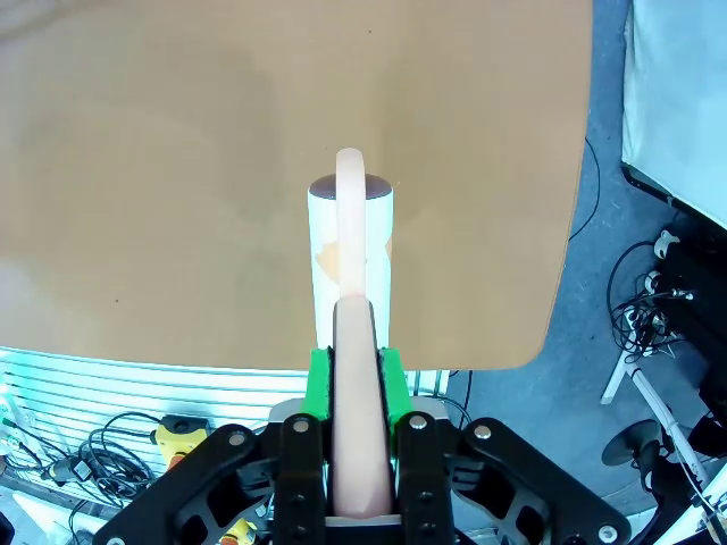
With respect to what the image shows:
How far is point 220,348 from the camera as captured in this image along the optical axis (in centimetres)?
43.0

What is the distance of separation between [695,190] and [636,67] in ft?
1.364

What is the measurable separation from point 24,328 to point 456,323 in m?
0.558

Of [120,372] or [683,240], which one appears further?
[683,240]

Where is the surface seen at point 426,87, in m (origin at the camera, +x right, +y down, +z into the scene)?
(0.051, -0.157, 0.310)

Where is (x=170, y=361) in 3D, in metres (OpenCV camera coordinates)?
(-0.227, 0.097, 0.440)

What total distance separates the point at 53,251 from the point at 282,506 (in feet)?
1.455

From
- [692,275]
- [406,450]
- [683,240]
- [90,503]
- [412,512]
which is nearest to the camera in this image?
[412,512]

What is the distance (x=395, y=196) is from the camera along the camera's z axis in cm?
35.8

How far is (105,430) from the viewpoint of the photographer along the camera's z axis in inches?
24.52

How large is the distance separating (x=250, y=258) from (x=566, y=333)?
1.370m

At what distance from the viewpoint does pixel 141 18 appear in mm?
271

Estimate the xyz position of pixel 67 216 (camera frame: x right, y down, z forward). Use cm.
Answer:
(-31.7, -6.7, 35.4)

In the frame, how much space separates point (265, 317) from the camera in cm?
41.3

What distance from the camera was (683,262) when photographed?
1.121m

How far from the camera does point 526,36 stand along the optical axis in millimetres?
284

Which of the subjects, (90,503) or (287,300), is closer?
(287,300)

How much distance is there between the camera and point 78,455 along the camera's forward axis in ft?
2.162

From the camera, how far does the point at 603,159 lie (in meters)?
1.126

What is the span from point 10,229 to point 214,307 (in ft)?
0.935

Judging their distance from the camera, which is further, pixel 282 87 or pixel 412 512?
pixel 282 87

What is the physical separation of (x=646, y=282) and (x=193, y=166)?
5.111 ft

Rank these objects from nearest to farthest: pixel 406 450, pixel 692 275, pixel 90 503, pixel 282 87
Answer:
pixel 406 450, pixel 282 87, pixel 90 503, pixel 692 275
